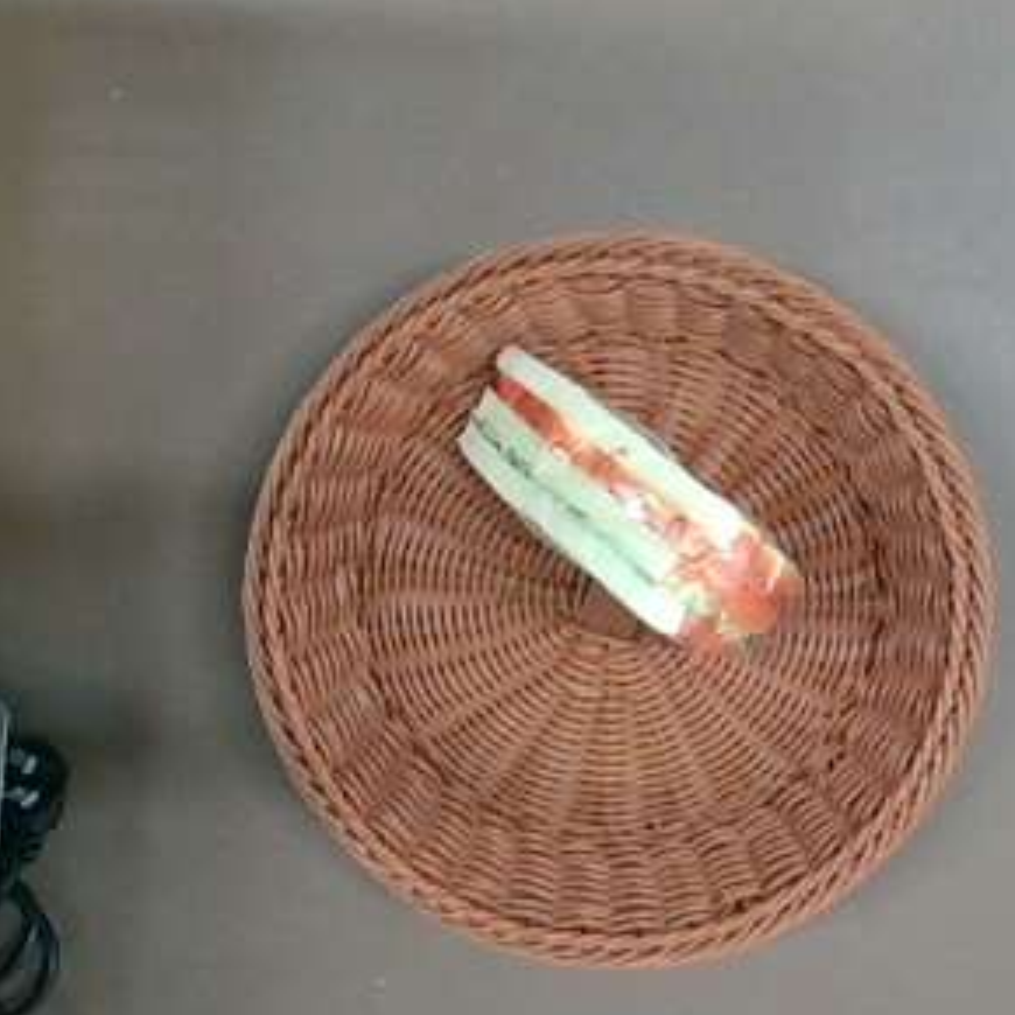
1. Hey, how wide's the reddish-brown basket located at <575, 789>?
289 millimetres or so.
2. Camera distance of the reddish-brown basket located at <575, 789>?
Approximately 592 millimetres.
